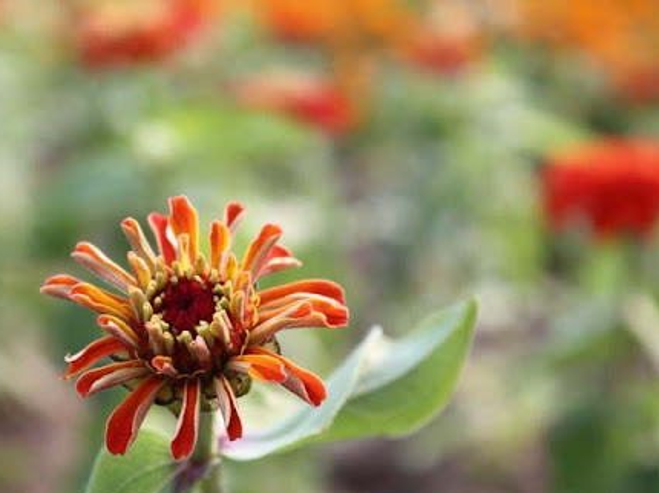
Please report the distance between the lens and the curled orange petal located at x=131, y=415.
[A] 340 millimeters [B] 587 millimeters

[A] 340 millimeters

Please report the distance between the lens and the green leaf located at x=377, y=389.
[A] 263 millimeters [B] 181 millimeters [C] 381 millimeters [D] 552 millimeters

[C] 381 millimeters

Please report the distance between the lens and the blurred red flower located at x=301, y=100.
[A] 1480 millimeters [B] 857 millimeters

[B] 857 millimeters

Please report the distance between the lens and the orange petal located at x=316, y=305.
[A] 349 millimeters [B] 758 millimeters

[A] 349 millimeters

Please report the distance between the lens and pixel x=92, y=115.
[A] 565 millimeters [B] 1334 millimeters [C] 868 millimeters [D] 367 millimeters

[C] 868 millimeters

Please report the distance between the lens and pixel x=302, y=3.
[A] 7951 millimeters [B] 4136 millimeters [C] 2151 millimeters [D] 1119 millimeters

[D] 1119 millimeters

